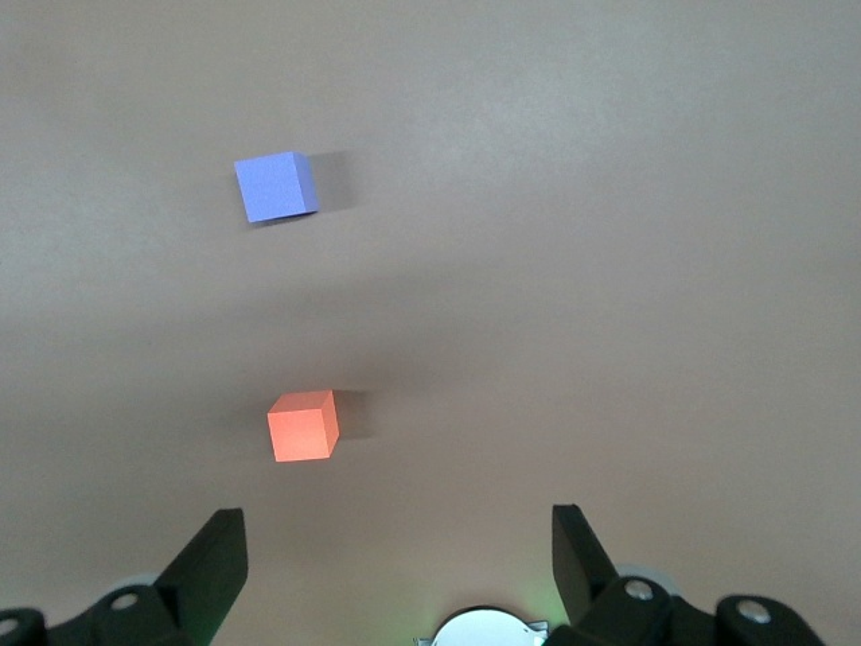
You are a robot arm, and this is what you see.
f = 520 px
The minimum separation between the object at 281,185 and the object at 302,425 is 202mm.
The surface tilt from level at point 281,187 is 1°.
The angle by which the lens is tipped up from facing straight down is 14°.
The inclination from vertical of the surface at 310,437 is 89°.
